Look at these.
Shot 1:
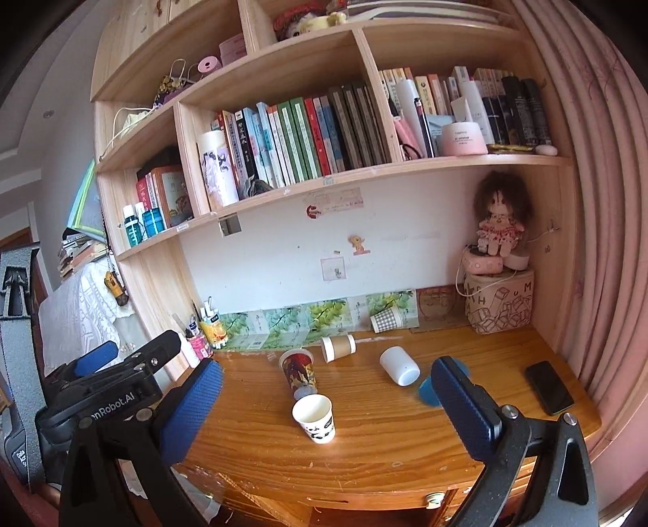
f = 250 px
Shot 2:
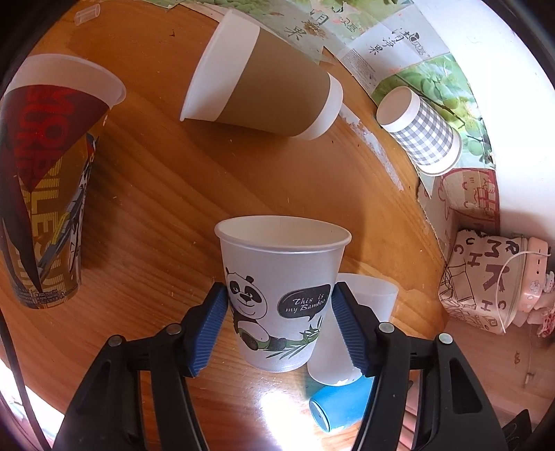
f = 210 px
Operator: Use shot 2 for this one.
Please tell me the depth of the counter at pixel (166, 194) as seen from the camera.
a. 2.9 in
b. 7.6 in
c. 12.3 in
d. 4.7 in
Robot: d. 4.7 in
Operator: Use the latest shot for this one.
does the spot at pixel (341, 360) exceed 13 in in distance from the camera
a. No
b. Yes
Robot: a. No
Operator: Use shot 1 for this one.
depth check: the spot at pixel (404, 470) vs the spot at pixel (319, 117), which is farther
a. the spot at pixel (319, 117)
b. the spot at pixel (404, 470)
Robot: a. the spot at pixel (319, 117)
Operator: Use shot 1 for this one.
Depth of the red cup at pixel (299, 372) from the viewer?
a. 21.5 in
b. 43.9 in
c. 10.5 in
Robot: a. 21.5 in
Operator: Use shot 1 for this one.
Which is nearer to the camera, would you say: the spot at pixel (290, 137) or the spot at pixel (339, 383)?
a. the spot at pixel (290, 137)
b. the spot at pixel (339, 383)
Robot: a. the spot at pixel (290, 137)
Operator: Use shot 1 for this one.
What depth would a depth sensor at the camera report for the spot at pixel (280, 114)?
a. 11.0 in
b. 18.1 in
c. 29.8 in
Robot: b. 18.1 in
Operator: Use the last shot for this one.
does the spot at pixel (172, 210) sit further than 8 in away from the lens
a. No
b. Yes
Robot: a. No
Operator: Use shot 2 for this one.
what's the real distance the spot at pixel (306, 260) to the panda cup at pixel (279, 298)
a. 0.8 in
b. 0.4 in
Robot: a. 0.8 in
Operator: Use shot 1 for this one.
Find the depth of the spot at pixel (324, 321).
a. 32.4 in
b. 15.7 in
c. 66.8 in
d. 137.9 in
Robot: a. 32.4 in
